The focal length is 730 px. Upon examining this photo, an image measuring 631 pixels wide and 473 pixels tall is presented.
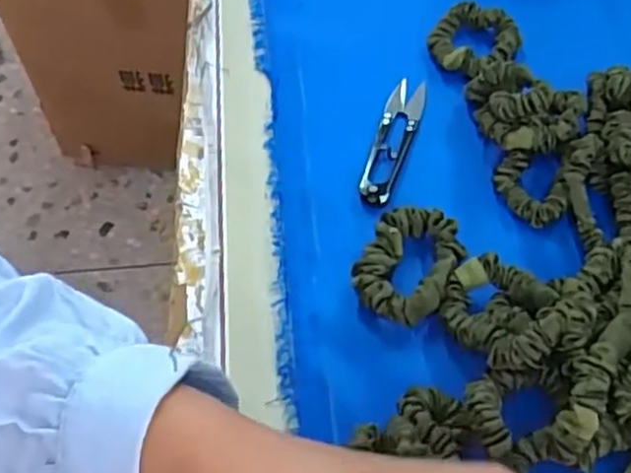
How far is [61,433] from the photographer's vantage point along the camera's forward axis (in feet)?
0.83

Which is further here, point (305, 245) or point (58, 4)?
point (58, 4)

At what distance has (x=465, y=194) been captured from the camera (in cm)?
42.4

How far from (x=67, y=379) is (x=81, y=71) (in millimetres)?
992

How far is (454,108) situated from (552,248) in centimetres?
11.4

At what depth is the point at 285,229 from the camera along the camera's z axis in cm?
40.0

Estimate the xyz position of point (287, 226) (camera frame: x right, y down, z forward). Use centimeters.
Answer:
(-1.5, -0.6, 40.2)

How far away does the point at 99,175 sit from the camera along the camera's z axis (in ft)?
4.35

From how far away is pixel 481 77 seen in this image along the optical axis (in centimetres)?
42.6

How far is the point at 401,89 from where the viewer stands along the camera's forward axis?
453mm

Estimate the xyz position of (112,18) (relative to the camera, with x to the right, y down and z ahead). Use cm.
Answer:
(-29.1, -31.3, 104.6)

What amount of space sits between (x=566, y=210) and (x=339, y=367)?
154 mm

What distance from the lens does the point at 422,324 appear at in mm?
365

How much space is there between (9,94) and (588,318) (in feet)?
4.45

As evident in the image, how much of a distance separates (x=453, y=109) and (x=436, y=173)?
5.3cm

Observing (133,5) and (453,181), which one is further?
(133,5)

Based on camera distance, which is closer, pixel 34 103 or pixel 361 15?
pixel 361 15

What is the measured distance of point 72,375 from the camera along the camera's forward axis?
0.26 meters

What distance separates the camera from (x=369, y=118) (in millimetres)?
441

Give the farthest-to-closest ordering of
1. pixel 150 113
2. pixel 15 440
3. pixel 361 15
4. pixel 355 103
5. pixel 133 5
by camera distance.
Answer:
pixel 150 113
pixel 133 5
pixel 361 15
pixel 355 103
pixel 15 440

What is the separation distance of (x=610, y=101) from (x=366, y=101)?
0.14m

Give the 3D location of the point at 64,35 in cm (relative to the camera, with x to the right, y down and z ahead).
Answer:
(-37.7, -30.2, 110.3)

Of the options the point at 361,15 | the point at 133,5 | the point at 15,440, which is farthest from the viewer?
the point at 133,5
